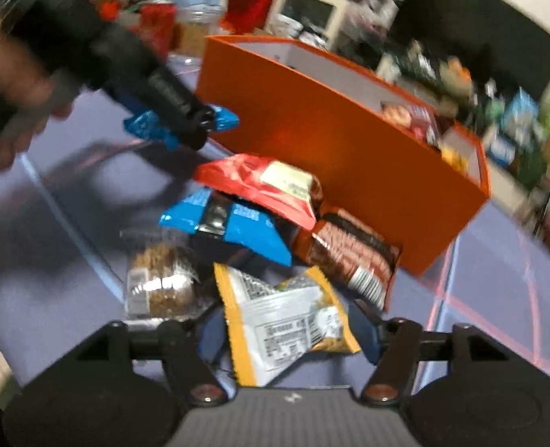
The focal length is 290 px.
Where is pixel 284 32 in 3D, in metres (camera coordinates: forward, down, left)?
(1.544, -1.158, -0.034)

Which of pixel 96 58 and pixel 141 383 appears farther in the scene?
pixel 96 58

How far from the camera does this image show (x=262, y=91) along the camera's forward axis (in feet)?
0.79

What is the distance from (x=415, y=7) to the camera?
127.1 centimetres

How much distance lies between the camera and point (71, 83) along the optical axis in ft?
0.40

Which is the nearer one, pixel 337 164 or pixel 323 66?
pixel 337 164

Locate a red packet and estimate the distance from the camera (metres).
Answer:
(258, 185), 0.185 metres

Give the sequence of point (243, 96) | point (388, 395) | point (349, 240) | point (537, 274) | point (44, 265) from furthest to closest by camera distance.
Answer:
1. point (537, 274)
2. point (243, 96)
3. point (349, 240)
4. point (44, 265)
5. point (388, 395)

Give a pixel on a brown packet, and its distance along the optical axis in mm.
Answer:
(350,253), 207 mm

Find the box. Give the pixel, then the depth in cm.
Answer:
[366,159], 21.8 cm

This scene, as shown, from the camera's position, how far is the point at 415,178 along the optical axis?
0.20 meters

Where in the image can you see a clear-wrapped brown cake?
(162, 287)

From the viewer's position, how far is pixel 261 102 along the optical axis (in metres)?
0.24

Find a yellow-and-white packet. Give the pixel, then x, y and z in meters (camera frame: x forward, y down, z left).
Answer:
(282, 319), at (0.128, 0.043, -0.003)

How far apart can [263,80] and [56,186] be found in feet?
0.65

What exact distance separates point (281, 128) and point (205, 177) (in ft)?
0.30

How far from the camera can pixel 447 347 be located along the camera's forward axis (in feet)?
0.26

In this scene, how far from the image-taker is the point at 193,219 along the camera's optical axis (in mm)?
153

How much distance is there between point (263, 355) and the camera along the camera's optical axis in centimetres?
11.9

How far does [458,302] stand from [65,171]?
378mm

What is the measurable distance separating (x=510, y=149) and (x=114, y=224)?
1661mm

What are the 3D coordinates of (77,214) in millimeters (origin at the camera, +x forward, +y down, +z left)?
(186, -8, 147)
